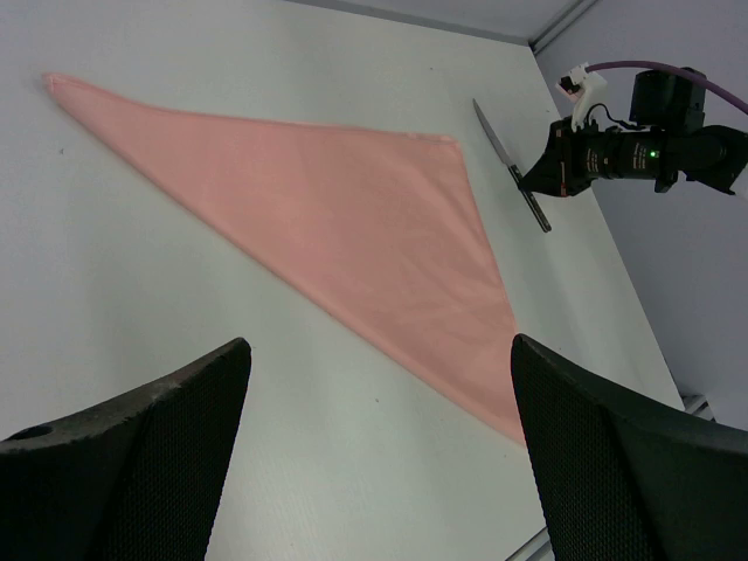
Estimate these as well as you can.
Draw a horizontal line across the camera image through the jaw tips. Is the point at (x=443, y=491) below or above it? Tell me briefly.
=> In the camera image, the point at (x=443, y=491) is below the jaw tips.
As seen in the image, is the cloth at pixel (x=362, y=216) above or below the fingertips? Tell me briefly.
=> In the image, the cloth at pixel (x=362, y=216) is above the fingertips.
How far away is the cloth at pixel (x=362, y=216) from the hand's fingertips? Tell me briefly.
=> I'd put it at 0.389 m.
